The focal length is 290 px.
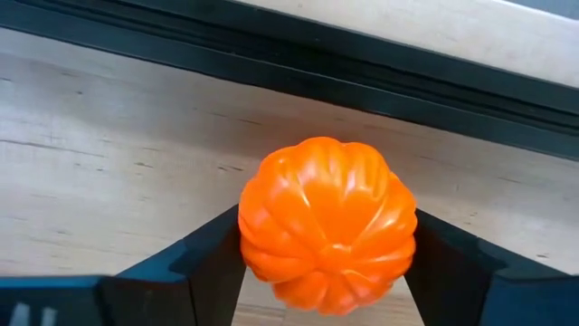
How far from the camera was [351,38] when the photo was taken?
0.303ft

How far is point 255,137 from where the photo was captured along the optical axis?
0.098 metres

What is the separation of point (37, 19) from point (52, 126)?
0.032 metres

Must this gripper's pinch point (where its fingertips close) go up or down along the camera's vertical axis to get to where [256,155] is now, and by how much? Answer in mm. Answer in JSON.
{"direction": "up", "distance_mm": 22}

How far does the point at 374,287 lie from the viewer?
7.9 centimetres

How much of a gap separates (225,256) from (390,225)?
4.4cm

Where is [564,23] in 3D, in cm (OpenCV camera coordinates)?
(8.7, -4.6, 9.4)

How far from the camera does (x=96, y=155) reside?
0.320ft

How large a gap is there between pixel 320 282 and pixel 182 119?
0.066m

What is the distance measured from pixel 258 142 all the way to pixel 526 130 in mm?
93

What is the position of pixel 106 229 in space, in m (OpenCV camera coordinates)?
(-0.067, 0.023, 0.104)

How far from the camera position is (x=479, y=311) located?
6.1 cm

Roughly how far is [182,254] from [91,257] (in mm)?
64

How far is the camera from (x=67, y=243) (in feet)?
0.342

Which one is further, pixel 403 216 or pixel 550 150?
pixel 550 150

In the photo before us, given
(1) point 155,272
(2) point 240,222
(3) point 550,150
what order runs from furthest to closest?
(3) point 550,150, (2) point 240,222, (1) point 155,272

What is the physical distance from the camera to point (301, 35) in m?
0.091

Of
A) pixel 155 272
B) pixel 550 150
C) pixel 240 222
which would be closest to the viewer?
pixel 155 272

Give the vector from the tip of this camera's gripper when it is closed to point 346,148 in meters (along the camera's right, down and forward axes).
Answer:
(0.004, -0.023, -0.027)

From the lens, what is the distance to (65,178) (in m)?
0.099

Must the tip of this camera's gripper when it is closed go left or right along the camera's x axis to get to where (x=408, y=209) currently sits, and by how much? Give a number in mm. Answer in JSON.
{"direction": "right", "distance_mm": 20}

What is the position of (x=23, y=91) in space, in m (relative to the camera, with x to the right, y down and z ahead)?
(-0.086, -0.023, 0.092)

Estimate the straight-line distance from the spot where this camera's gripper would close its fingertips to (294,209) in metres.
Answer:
0.037

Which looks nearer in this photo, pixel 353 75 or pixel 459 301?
pixel 459 301

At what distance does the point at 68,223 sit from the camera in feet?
0.336
